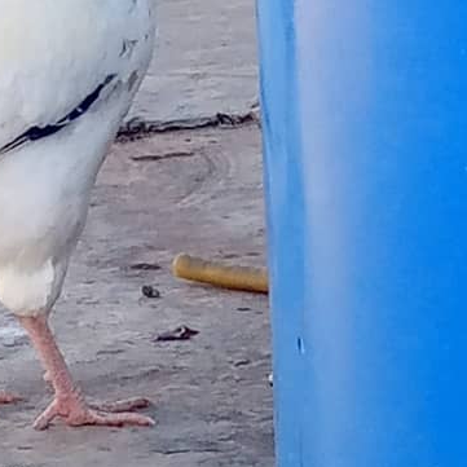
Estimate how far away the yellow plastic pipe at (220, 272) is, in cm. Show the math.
Opposite edges: (171, 266), (268, 284)
True span ≈ 18.6 cm
Span in pixels = √((268 - 171)² + (284 - 266)²) = 99 px
Focal length ≈ 1820 px
Distance from the camera = focal length · true span / span in pixels = 1820 · 18.6 / 99 = 341.9 cm
